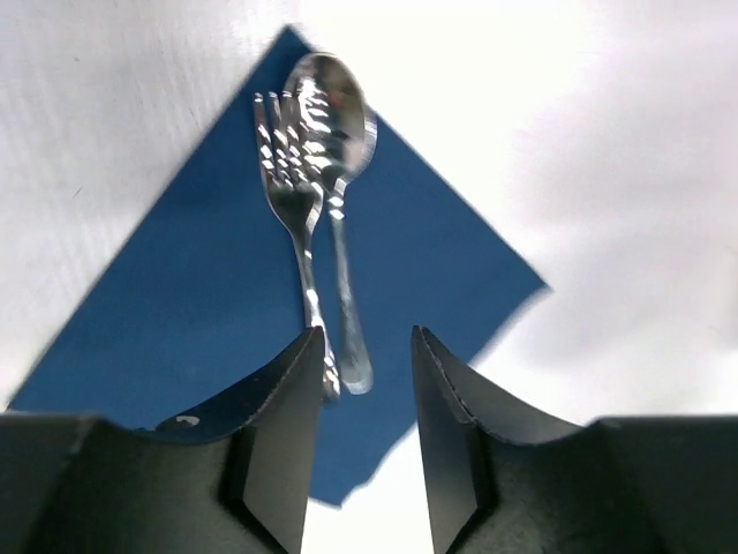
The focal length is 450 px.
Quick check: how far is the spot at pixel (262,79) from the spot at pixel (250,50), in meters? 0.011 meters
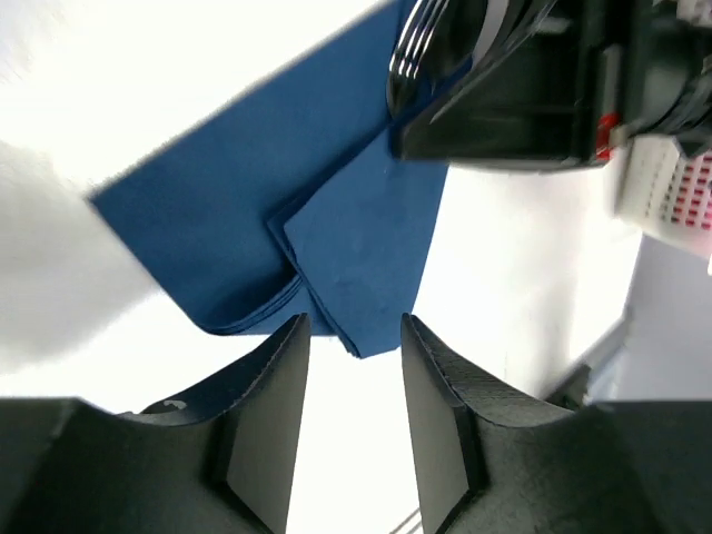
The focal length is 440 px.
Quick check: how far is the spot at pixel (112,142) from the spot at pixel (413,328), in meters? 0.113 meters
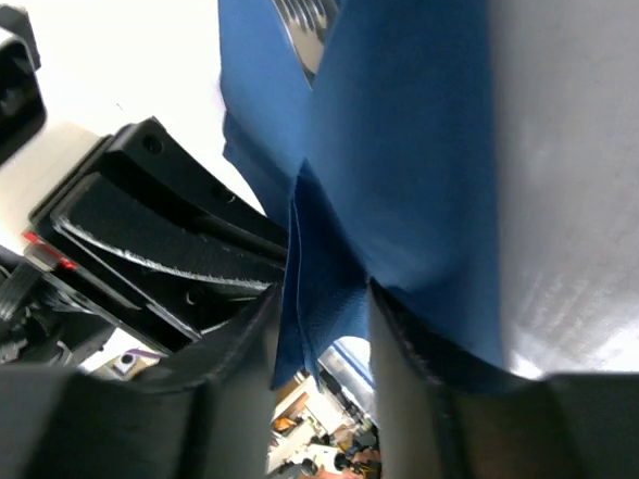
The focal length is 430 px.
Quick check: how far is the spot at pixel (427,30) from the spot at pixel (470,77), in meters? 0.010 meters
